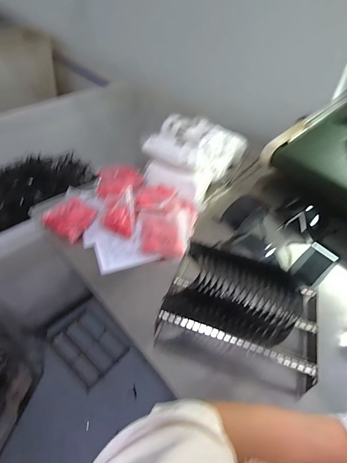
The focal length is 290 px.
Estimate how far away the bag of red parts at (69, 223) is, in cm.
79.8
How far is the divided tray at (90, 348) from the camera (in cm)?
133.3
